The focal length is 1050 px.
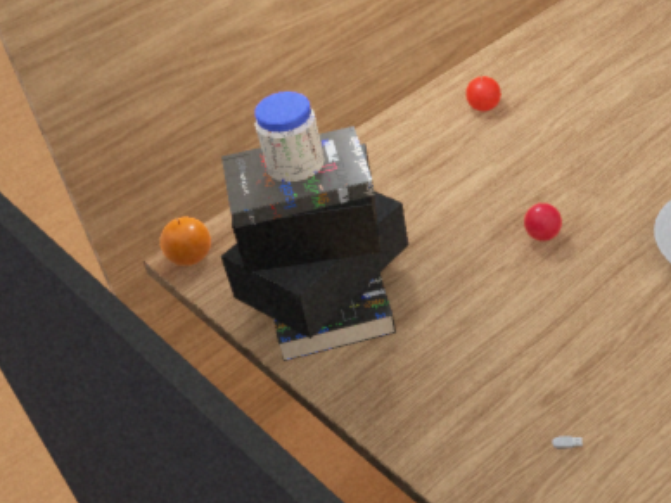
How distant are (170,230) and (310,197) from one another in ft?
1.082

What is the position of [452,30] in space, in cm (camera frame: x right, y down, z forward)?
(23.7, -45.2, 212.9)

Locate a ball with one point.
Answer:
(542, 222)

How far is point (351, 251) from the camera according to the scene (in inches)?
55.39

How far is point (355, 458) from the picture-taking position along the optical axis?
2.212 meters

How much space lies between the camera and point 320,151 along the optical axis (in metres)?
1.369

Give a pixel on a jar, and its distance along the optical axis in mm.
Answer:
(289, 137), 1317 mm

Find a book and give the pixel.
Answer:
(303,196)

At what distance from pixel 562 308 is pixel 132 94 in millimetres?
767

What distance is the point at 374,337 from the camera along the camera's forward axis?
1461 millimetres

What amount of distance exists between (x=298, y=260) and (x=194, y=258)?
9.82 inches

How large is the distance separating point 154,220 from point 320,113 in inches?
14.83

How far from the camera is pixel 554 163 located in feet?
5.498

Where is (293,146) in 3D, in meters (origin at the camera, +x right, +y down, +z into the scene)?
(-0.052, -0.132, 1.326)

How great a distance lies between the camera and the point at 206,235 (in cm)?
161.1

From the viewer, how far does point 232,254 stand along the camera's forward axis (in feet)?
4.778

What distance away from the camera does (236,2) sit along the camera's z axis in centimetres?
176.0
